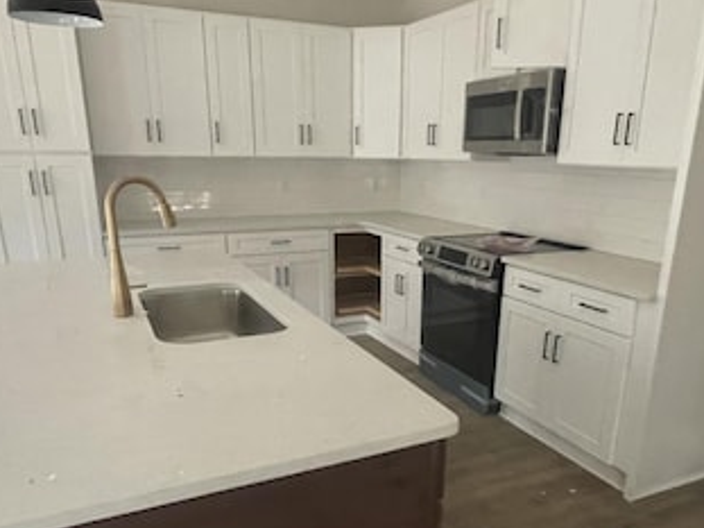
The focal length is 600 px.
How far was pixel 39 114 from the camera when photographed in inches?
149

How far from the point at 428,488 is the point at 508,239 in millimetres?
2668

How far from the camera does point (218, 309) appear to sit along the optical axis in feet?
7.69

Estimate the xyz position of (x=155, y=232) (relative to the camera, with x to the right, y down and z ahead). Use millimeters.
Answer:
(-1276, -174, 4061)

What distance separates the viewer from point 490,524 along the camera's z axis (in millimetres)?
2320

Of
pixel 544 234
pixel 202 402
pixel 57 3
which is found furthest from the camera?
pixel 544 234

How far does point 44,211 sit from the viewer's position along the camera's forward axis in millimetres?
3842

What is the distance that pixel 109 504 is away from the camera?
0.89 meters

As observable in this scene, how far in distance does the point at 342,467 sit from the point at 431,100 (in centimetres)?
345

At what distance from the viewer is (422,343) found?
3.94 m

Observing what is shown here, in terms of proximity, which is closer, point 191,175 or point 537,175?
point 537,175

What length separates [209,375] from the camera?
1.36 m

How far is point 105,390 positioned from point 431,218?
148 inches

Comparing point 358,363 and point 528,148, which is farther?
point 528,148

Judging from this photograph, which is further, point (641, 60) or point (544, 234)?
point (544, 234)

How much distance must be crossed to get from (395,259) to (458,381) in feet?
3.47

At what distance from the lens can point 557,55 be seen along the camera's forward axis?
3.11 metres

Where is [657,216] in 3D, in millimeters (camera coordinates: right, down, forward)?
(1537, -221, 2982)

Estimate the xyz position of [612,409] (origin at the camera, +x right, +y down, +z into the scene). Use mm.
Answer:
(1156, 649, 2531)

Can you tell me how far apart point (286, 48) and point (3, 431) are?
385 centimetres

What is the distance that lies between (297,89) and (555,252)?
2.32 m

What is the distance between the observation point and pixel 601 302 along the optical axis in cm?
258

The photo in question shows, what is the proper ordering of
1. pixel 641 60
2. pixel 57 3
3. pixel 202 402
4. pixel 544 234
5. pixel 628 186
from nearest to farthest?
pixel 202 402 < pixel 57 3 < pixel 641 60 < pixel 628 186 < pixel 544 234
